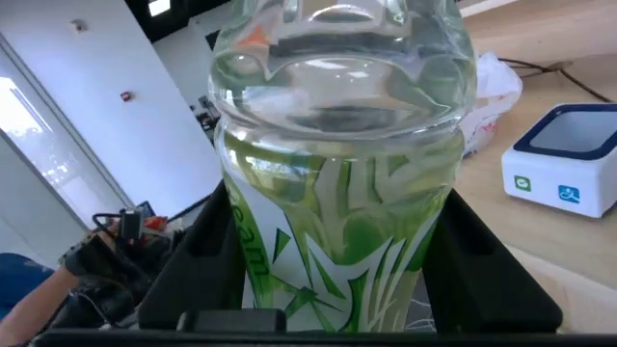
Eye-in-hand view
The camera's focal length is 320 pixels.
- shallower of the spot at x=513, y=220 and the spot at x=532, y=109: the spot at x=513, y=220
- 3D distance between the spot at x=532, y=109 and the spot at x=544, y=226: 295 mm
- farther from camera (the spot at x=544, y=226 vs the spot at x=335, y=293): the spot at x=544, y=226
